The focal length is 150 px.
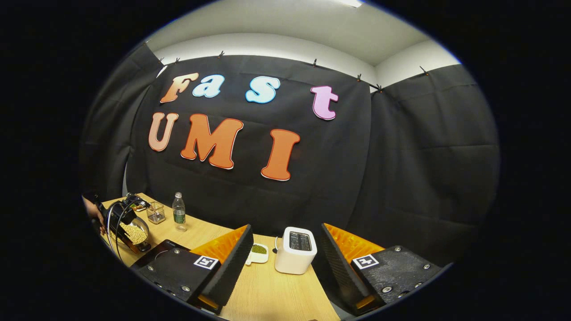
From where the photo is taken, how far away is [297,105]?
73.1 centimetres

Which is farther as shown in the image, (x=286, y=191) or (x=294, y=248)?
(x=286, y=191)

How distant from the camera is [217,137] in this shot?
2.242ft

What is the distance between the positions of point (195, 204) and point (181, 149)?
37.4 cm

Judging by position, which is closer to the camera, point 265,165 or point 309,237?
point 309,237

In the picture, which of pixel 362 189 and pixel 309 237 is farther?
pixel 362 189

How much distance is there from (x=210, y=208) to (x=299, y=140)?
654 millimetres

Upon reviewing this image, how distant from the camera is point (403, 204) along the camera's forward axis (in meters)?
0.500

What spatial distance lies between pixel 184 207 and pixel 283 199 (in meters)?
0.505

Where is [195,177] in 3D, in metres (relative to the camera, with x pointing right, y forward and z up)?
(-0.506, 0.672, -0.087)

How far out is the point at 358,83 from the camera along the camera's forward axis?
2.676ft

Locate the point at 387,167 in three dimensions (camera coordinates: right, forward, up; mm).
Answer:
(568, 649, -26)

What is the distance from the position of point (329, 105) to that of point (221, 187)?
81.2 cm

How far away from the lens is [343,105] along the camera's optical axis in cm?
77.8

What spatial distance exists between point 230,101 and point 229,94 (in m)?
0.066

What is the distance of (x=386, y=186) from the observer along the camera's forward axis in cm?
62.6

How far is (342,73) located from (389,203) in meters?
1.036

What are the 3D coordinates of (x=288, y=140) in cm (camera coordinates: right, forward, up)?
(1.0, 72.8, 13.6)

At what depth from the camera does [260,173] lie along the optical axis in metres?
0.715

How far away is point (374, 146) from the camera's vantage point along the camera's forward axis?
2.529 feet

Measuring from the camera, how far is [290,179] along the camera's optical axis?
73.1 centimetres
